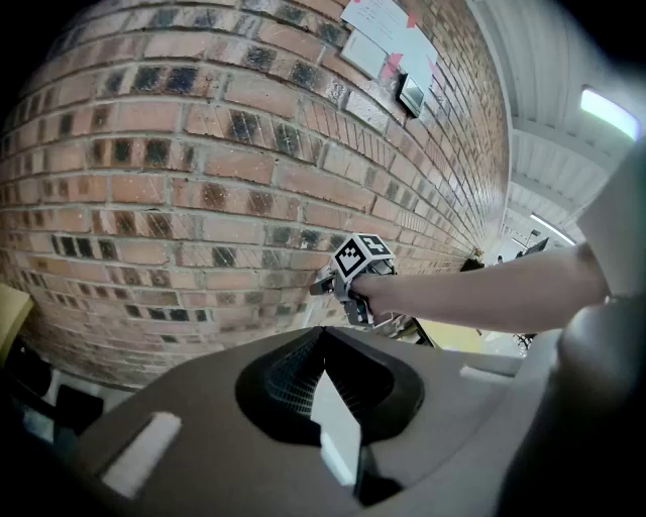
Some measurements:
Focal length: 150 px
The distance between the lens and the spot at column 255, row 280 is 34.4 centimeters.
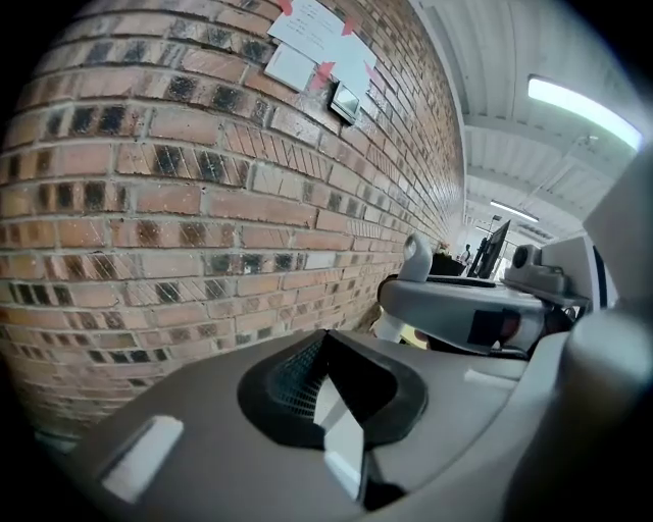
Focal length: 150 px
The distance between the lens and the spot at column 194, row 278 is 25.0 centimeters.
